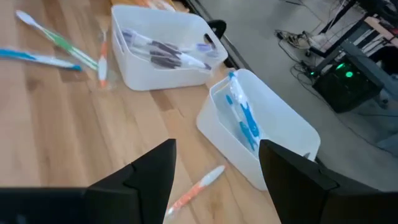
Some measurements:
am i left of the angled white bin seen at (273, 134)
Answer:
yep
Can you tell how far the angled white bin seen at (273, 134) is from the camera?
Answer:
41.2cm
